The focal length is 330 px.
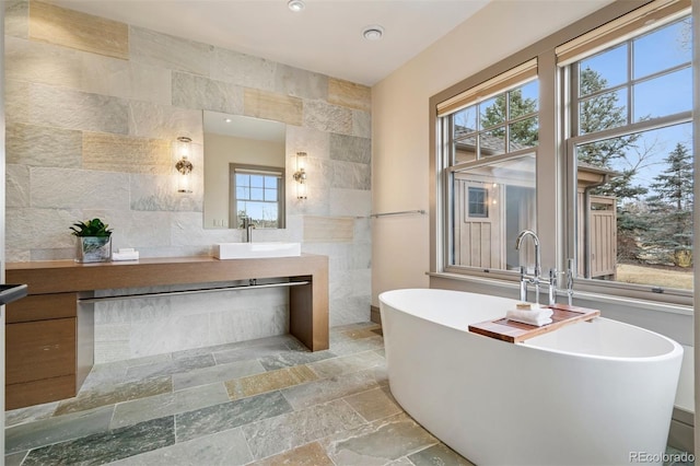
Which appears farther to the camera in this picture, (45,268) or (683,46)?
(45,268)

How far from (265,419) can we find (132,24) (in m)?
3.31

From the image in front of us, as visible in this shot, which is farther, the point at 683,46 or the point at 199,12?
the point at 199,12

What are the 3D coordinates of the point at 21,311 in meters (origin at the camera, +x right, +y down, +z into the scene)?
(-2.07, 0.49, 2.06)

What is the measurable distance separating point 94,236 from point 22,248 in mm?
565

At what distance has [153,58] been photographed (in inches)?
114

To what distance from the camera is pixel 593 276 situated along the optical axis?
6.95 ft

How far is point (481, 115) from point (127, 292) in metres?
3.43

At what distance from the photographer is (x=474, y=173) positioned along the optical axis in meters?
2.94

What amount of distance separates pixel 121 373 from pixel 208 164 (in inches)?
73.7

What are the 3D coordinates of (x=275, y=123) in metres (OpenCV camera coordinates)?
(-0.78, -1.14, 3.40)

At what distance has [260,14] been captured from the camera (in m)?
2.68

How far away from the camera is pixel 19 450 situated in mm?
1646

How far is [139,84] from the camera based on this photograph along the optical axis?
2.84m

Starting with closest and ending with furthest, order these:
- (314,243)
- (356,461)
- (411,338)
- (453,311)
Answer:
(356,461) < (411,338) < (453,311) < (314,243)

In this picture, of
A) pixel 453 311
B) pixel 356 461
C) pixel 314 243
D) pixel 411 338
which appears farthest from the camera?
pixel 314 243

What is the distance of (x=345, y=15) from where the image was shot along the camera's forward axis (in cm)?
269

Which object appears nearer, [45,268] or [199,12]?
[45,268]

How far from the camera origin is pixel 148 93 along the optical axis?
287 centimetres

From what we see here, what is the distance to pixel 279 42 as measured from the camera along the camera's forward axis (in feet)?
10.0

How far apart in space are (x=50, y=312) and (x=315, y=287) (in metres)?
1.85

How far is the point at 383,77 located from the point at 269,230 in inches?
85.3

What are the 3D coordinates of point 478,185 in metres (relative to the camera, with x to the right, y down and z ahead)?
(1.15, -0.42, 2.92)
